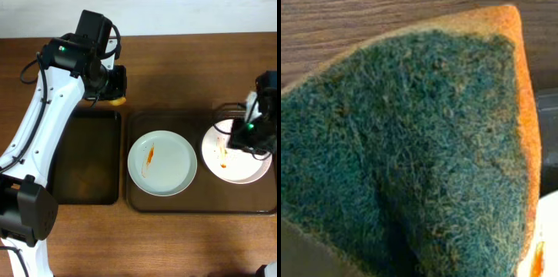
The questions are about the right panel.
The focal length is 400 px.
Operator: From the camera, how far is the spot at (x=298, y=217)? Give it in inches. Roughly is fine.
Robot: 3 inches, roughly.
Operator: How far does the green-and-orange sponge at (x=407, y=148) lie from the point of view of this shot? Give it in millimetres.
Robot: Roughly 75 millimetres.
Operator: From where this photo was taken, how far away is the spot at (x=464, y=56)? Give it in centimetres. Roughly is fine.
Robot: About 7 centimetres.
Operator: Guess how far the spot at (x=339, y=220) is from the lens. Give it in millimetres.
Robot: Depth: 79 millimetres.
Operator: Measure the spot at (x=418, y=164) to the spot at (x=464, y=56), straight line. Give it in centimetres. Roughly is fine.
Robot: Somewhere around 2 centimetres.
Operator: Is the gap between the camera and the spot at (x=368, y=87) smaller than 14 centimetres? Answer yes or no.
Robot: Yes.
